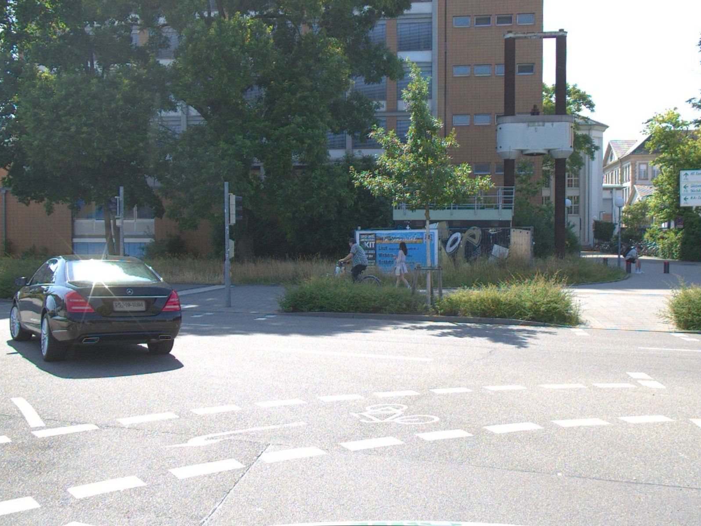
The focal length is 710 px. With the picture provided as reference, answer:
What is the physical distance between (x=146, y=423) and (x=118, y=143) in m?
22.9

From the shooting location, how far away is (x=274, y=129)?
30.9m

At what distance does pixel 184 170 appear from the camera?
2876 centimetres

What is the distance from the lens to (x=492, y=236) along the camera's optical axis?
27835 mm

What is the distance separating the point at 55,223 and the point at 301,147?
81.8 ft

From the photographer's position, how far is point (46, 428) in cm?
645

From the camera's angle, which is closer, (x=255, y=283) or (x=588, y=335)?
(x=588, y=335)

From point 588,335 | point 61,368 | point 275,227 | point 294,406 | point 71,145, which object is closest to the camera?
point 294,406

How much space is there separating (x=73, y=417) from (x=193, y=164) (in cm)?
2288

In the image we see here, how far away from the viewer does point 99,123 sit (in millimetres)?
27205

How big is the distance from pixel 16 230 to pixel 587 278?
37889 millimetres

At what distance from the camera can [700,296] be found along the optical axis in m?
15.6

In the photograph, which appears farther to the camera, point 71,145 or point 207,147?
point 207,147

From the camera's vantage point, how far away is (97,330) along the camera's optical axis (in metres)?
9.46

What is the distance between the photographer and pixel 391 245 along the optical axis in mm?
27841

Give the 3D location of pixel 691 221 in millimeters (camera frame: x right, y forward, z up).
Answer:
(23224, 47606, 2678)

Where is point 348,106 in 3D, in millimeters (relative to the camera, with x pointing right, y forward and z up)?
(-94, 35764, 7560)

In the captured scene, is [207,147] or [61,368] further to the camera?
[207,147]

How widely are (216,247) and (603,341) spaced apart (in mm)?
31713

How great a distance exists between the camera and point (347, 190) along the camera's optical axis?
3084 cm

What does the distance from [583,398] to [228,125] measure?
2520 cm

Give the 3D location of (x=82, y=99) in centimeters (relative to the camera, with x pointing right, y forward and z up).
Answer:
(-1017, 2703, 591)

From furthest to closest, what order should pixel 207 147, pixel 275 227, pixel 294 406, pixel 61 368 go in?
pixel 275 227
pixel 207 147
pixel 61 368
pixel 294 406
